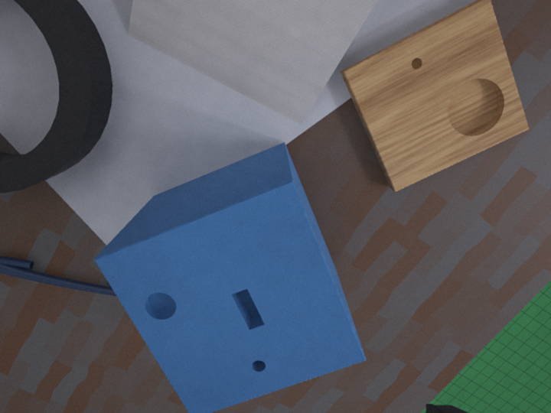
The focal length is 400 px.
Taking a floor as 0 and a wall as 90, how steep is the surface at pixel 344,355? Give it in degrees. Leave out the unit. 0
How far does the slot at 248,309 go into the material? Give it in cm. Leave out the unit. 0.8
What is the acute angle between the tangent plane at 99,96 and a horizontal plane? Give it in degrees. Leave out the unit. 90
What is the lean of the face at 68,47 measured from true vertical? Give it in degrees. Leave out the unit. 90
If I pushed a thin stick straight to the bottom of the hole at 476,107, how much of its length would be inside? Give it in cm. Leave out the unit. 0.6
